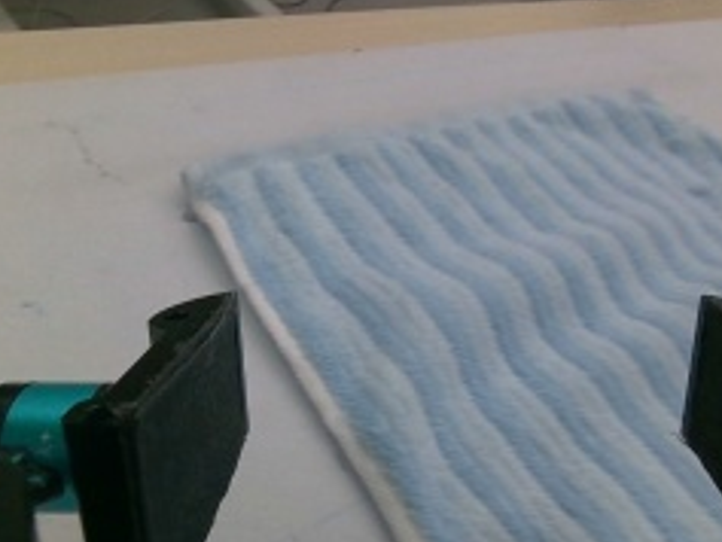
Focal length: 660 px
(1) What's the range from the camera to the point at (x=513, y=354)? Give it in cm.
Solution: The distance between the lens and the point at (x=513, y=354) is 20.9 cm.
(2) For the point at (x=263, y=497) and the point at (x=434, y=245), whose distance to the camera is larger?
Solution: Between the point at (x=263, y=497) and the point at (x=434, y=245), the greater distance from the camera belongs to the point at (x=434, y=245).
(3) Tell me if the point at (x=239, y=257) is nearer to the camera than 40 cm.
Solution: yes
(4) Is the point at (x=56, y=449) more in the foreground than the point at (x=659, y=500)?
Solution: yes
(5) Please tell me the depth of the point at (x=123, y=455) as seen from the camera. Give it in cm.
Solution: The z-distance from the camera to the point at (x=123, y=455) is 6.8 cm.
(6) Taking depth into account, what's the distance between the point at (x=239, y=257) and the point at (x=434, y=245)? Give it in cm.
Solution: The actual distance between the point at (x=239, y=257) and the point at (x=434, y=245) is close to 7.0 cm.
